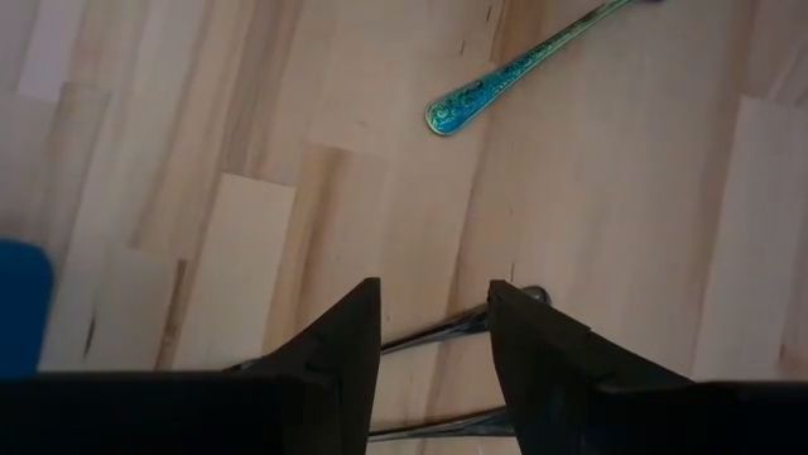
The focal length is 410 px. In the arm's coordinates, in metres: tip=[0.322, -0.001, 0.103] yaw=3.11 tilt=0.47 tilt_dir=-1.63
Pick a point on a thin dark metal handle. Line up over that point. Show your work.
Thin dark metal handle: pixel (467, 324)
Spot straight below the gripper: (424, 292)
Gap right in the image ≈ 0.024 m
Gap up in the image ≈ -0.016 m
Image right, in the arm's axes = (cos(yaw), sin(yaw)) = (cos(3.11), sin(3.11)) = (-1.000, 0.032)
Image up, in the arm's axes = (-sin(yaw), cos(yaw)) = (-0.032, -1.000)
Move = gap right × image right + gap up × image up = 0.024 × (-1.000, 0.032) + (-0.016) × (-0.032, -1.000) = (-0.023, 0.017) m
Goal = tip + move = (0.322, -0.001) + (-0.023, 0.017) = (0.299, 0.016) m
Length of the move = √((-0.023)² + 0.017²) = 0.029 m
Lined up to begin with (within 0.02 m)? 0.029 ≥ 0.02, so no
